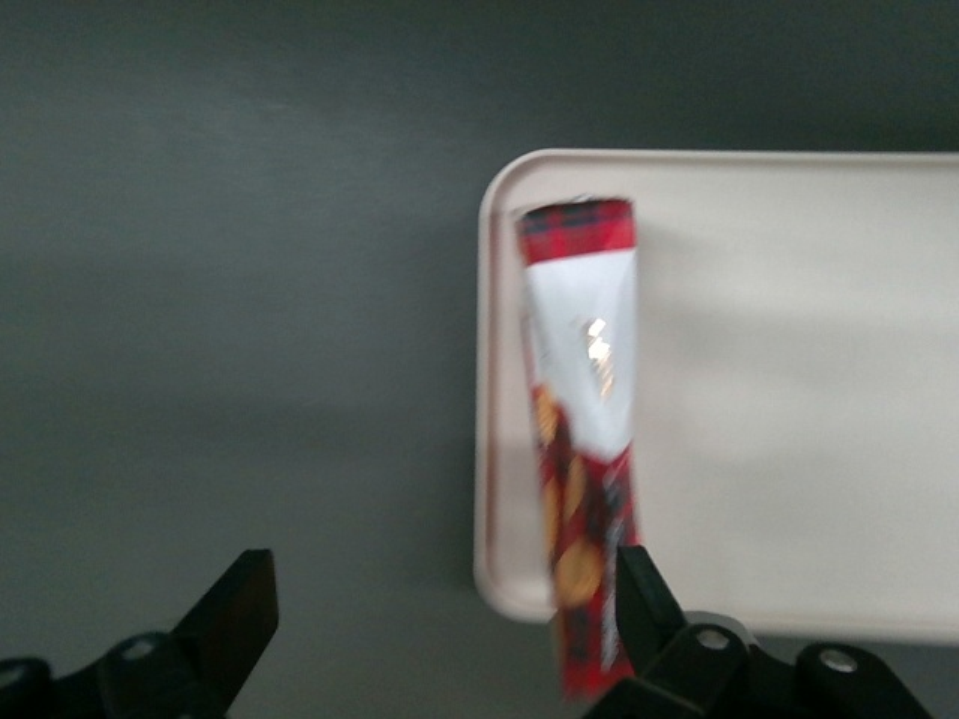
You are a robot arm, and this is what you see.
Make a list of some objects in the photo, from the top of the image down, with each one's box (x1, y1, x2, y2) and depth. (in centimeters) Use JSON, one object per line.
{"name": "white plastic tray", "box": [475, 150, 959, 643], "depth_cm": 32.3}
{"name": "red snack packet", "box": [518, 199, 638, 698], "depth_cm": 20.5}

